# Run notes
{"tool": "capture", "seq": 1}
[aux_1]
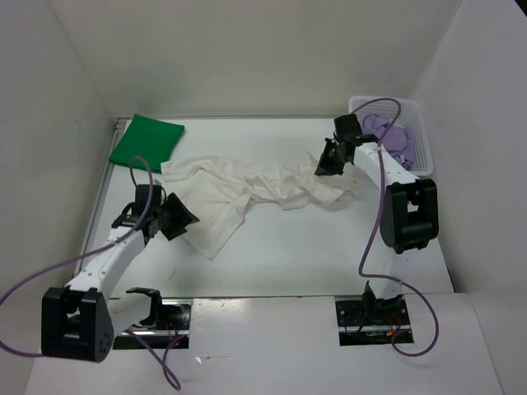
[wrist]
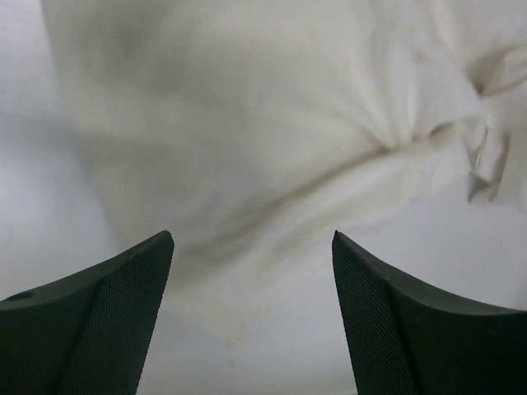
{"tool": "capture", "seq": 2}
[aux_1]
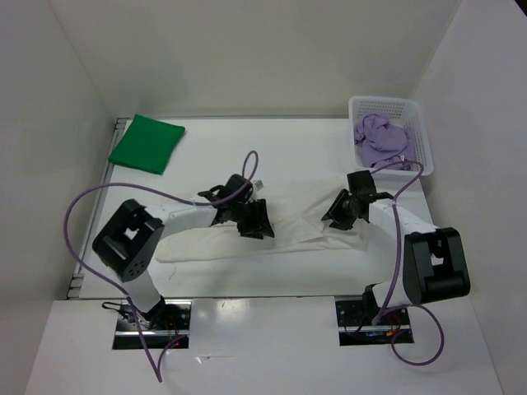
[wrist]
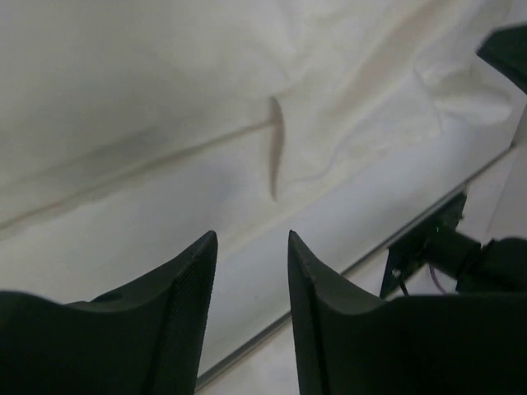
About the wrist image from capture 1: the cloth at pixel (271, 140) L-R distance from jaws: 0.011 m to the right
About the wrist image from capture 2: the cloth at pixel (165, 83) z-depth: 0.154 m
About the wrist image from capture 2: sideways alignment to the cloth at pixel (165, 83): 0.041 m to the left
